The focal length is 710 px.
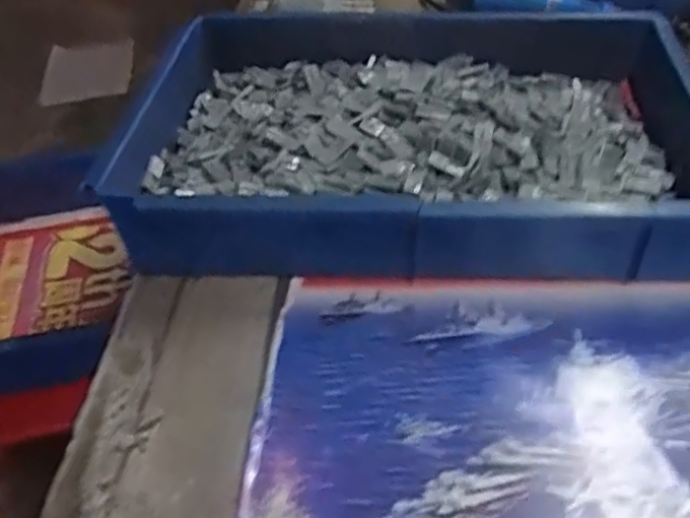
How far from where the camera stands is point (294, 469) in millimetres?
389

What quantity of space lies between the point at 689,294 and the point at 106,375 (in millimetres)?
381

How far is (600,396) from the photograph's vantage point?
41.1 centimetres

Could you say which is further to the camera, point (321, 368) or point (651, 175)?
point (651, 175)

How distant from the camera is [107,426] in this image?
1.390 feet

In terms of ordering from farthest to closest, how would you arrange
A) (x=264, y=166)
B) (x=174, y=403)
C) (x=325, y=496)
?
(x=264, y=166) → (x=174, y=403) → (x=325, y=496)

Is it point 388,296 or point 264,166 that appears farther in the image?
point 264,166

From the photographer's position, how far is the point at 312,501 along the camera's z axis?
37.8 centimetres

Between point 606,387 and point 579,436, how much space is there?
1.56 inches

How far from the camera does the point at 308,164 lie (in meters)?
0.537

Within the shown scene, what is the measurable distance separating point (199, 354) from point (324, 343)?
0.264ft

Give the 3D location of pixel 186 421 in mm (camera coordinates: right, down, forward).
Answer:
(-92, 94, 423)

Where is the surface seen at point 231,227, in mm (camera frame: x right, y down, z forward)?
(-72, -21, 460)

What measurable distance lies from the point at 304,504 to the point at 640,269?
268mm

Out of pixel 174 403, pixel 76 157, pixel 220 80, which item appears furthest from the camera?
pixel 76 157

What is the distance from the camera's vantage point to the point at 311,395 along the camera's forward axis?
42.5 centimetres

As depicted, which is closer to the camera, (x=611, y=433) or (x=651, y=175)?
(x=611, y=433)

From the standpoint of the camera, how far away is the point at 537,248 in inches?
17.78

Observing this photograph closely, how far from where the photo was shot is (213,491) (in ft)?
1.283

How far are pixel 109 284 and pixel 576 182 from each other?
1.602ft

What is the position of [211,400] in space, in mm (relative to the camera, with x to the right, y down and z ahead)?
(-80, 85, 436)

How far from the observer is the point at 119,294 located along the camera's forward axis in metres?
0.747

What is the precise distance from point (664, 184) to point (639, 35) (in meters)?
0.154
